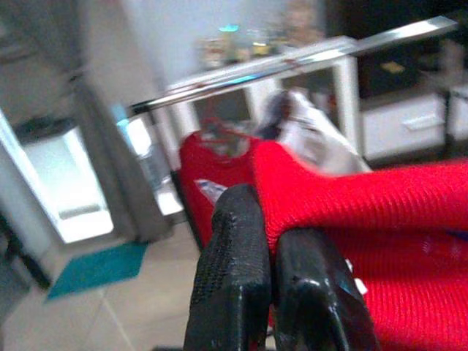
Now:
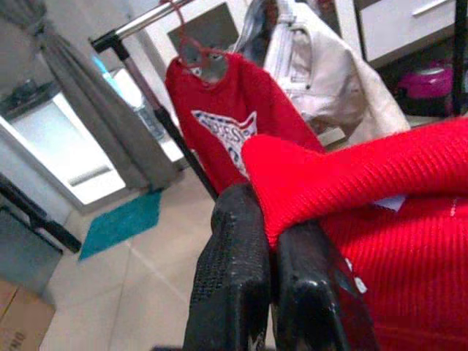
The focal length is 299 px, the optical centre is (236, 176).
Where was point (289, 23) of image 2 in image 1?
[303, 122]
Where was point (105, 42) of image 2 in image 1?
[143, 108]
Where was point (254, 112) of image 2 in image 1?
hidden
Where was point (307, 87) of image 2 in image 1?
hidden
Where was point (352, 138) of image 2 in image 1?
hidden
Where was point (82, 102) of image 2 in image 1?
[95, 144]
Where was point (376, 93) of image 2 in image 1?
hidden
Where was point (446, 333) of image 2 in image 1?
out of view
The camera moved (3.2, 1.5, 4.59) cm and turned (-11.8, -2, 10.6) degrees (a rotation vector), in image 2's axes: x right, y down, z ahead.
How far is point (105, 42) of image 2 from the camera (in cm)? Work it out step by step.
Match in image 1: (143, 108)
Lens distortion: small
Corrected for the turn = (143, 108) rotated by (11.8, 2, -10.6) degrees = (131, 60)
Shift in x = 131 − 105 = 26 px
Pixels from centre = 131 − 236 = -105 px
Depth = (focal length × move right − pixels from centre × move ahead) / shift = (299 × 3.2 − (-105) × 4.59) / 26 = (956.8 − (-481.95)) / 26 = 1438.75 / 26 = 55.3 cm
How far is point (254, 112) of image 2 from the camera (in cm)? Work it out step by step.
Match in image 1: hidden, so can't triangulate
Depth by eye ≈ 56.1 cm
